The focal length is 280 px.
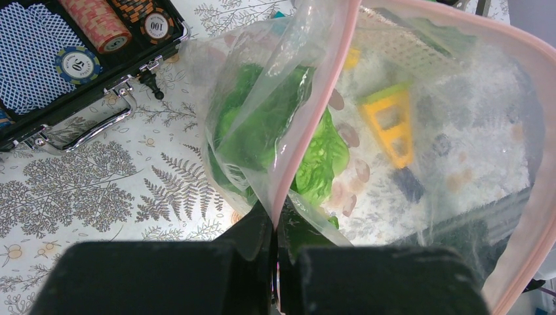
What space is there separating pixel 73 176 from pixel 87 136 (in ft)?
0.160

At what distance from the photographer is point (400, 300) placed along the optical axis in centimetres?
3.0

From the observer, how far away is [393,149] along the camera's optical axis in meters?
0.488

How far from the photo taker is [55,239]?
12.29 inches

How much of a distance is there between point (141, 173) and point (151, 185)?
1.8 centimetres

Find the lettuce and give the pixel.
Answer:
[318,164]

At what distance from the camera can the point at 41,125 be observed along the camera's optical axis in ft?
0.911

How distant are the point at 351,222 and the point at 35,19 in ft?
1.535

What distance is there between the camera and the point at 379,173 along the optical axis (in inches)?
18.60

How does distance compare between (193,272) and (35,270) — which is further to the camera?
(35,270)

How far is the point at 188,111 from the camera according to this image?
362 millimetres

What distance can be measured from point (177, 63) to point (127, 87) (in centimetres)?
7.7

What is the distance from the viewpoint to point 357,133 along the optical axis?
467mm

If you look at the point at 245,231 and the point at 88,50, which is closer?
the point at 245,231

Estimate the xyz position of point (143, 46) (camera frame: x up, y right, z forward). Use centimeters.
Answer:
(13.2, -15.7, 32.2)

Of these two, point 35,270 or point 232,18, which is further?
point 232,18

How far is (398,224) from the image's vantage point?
48.7cm

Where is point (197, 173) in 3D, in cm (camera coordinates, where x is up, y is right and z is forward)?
(-1.7, -10.7, 36.7)
